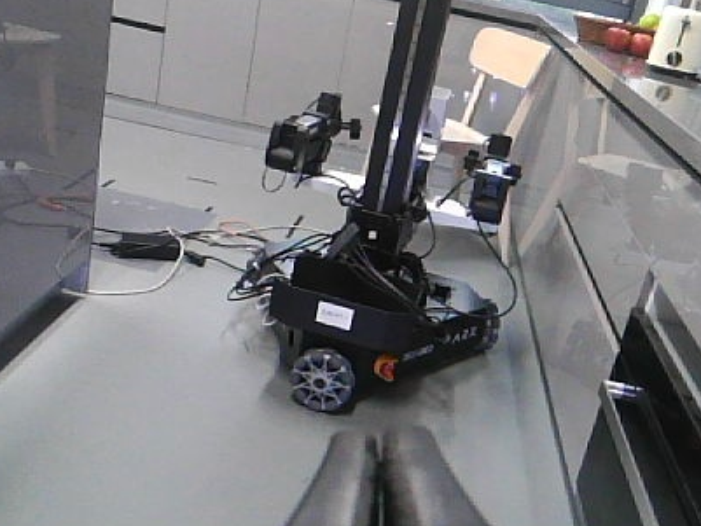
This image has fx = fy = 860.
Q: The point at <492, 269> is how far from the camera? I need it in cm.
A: Approx. 316.5 centimeters
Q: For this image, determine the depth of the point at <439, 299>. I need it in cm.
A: Approx. 236.7 centimeters
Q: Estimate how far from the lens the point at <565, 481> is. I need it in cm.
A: Approx. 179.2 centimeters
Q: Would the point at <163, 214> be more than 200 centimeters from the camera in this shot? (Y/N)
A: Y
